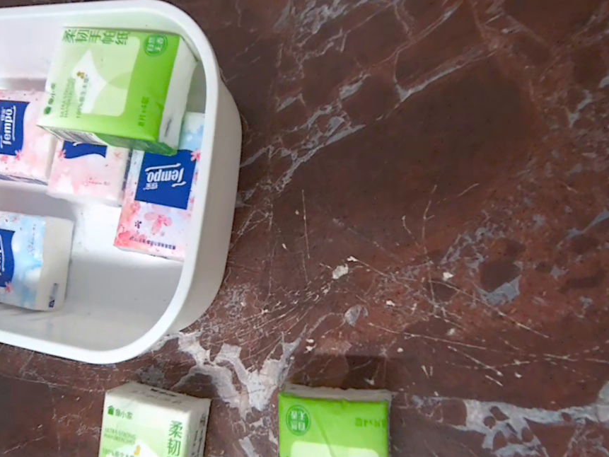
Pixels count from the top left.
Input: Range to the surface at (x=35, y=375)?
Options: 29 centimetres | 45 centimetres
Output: 29 centimetres
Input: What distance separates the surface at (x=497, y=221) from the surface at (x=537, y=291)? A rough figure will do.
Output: 4 centimetres
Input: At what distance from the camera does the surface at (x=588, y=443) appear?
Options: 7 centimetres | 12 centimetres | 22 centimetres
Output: 22 centimetres
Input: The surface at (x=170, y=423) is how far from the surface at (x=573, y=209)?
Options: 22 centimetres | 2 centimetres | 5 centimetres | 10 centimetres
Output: 22 centimetres
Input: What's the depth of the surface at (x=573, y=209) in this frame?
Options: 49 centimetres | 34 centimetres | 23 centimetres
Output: 23 centimetres
